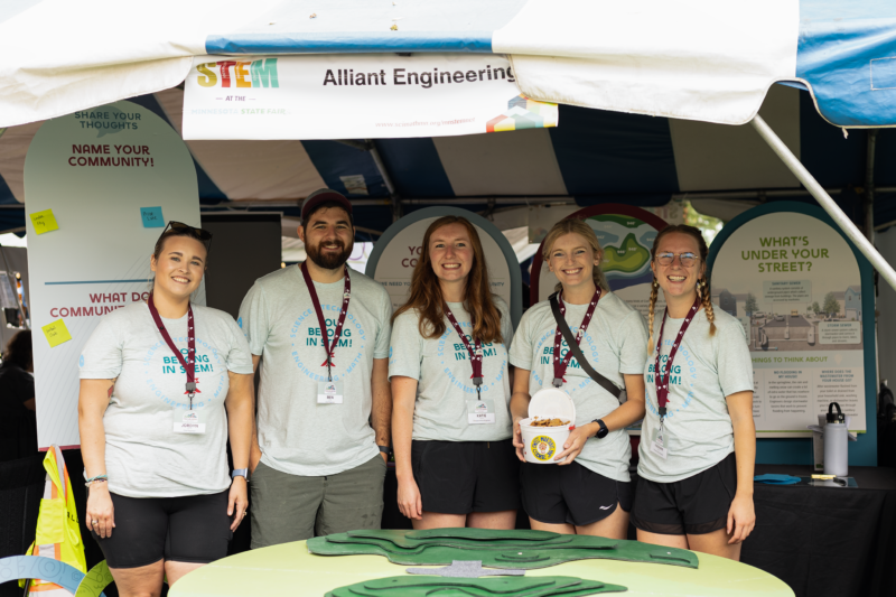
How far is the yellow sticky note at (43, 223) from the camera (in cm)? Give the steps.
Endpoints: (32, 225), (55, 218)
Actual span ≈ 9.3 cm
Span in the image = √((55 − 32)² + (225 − 218)²) = 24 px
Focal length ≈ 720 px
Distance = focal length × actual span / span in the image = 720 × 9.3 / 24 = 279.0 cm
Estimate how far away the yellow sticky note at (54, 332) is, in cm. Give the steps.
Endpoints: (50, 322), (61, 343)
Actual span ≈ 9.3 cm
Span in the image = √((61 − 50)² + (343 − 322)²) = 24 px
Distance = focal length × actual span / span in the image = 720 × 9.3 / 24 = 279.0 cm
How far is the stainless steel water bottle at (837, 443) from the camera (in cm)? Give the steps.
Endpoints: (835, 401), (835, 476)
Actual span ≈ 32.2 cm
Span in the image = 476 − 401 = 75 px
Distance = focal length × actual span / span in the image = 720 × 32.2 / 75 = 309.1 cm
